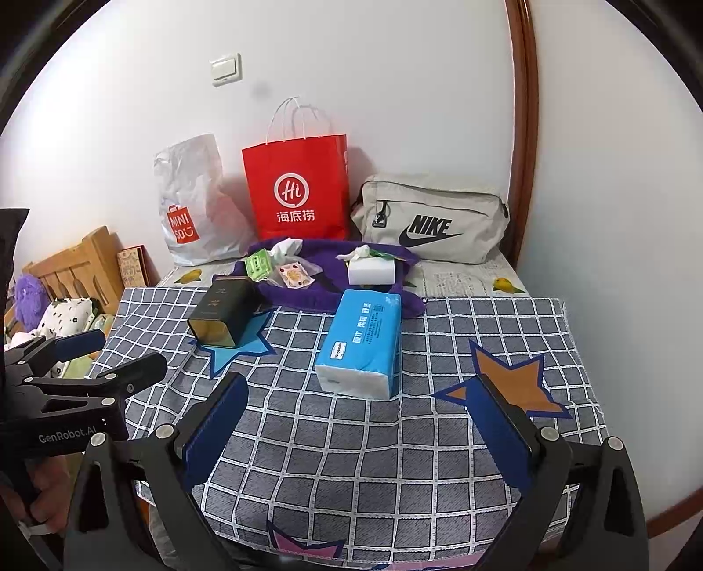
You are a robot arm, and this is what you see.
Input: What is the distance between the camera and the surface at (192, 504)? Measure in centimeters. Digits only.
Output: 4.0
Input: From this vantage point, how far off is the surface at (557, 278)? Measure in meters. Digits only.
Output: 0.527
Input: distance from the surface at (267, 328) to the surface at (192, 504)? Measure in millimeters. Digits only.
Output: 414
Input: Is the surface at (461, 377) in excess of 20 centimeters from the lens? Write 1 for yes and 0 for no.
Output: 1
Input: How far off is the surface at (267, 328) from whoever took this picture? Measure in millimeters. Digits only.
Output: 438
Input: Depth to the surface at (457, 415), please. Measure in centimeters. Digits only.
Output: 28.1
